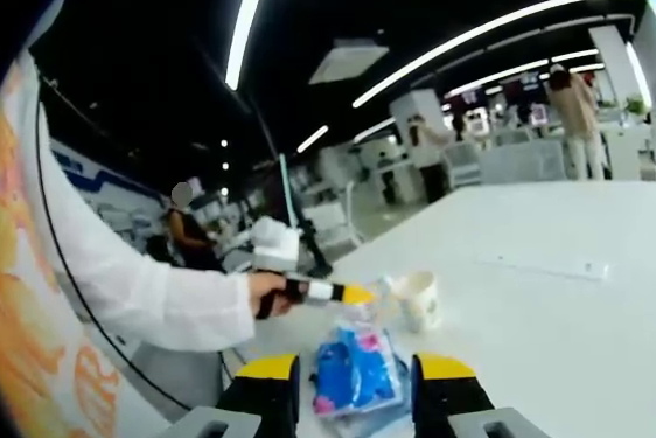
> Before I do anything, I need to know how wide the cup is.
5.7 centimetres
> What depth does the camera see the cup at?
34.0 centimetres
